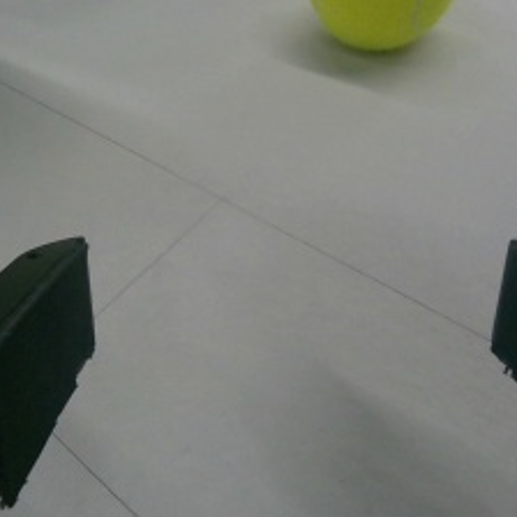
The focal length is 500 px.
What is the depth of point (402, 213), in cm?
17.5
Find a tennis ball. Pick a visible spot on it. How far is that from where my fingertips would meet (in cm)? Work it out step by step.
Where the fingertips would meet: pixel (285, 268), depth ~ 11.2 cm
Tennis ball: pixel (381, 3), depth ~ 20.6 cm
Ahead = object depth - fingertip depth = 20.6 - 11.2 = 9.4 cm
Right of the fingertips ~ 4.7 cm
Down from the fingertips ~ -10.4 cm
Straight-line distance = sqrt(ahead**2 + right**2 + down**2) = sqrt(9.4**2 + 4.7**2 + (-10.4)**2) = 14.8 cm
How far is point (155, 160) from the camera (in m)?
0.200
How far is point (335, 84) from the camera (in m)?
0.227
